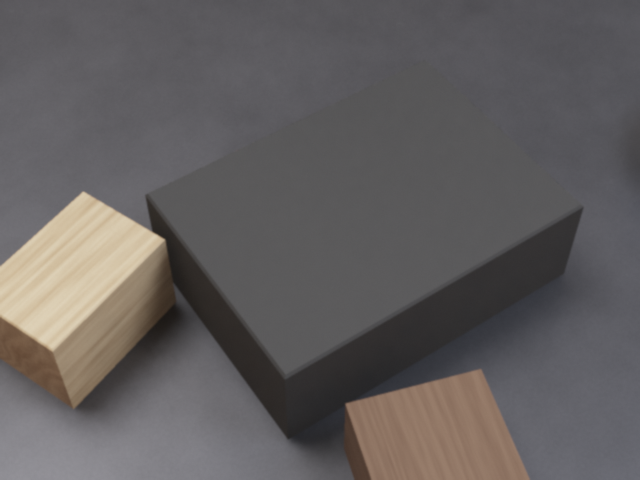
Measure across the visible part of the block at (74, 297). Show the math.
Actual size ≈ 6.0 cm
Edge pixels: (10, 365), (142, 227)
Size in the image = √((142 - 10)² + (365 - 227)²) = 191 px
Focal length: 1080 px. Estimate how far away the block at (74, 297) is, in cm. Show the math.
Distance from the camera = focal length · actual size / size in the image = 1080 · 6.0 / 191 = 33.9 cm
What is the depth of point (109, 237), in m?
0.326
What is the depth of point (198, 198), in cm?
33.2
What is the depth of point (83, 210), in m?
0.333
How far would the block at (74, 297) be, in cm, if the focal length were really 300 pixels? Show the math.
Distance from the camera = focal length · actual size / size in the image = 300 · 6.0 / 191 = 9.4 cm
